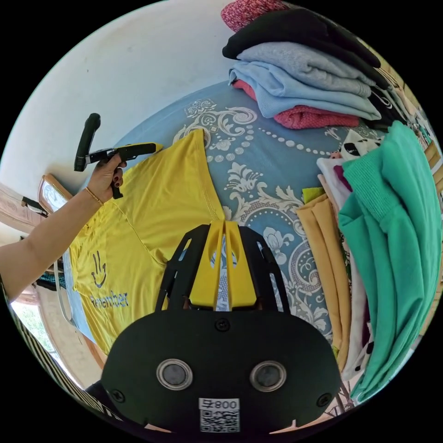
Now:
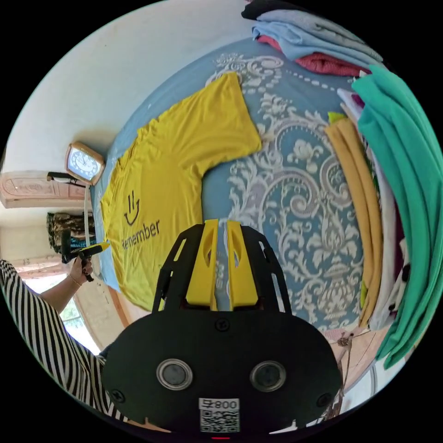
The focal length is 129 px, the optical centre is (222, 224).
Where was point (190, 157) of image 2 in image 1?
[154, 236]
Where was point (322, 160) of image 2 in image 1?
[292, 249]
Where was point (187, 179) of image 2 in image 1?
[151, 261]
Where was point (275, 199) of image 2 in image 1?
hidden
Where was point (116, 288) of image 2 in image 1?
[90, 338]
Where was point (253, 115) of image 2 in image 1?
[219, 192]
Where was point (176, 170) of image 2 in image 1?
[140, 247]
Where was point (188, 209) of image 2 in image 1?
[154, 292]
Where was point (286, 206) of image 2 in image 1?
hidden
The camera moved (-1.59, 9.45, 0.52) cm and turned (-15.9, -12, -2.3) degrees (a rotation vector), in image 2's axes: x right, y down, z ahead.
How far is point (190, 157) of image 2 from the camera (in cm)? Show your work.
Match in image 1: (154, 236)
Lens distortion: too large to triangulate
Depth ≈ 25.2 cm
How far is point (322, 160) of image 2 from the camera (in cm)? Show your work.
Match in image 1: (292, 249)
Lens distortion: too large to triangulate
Depth ≈ 14.9 cm
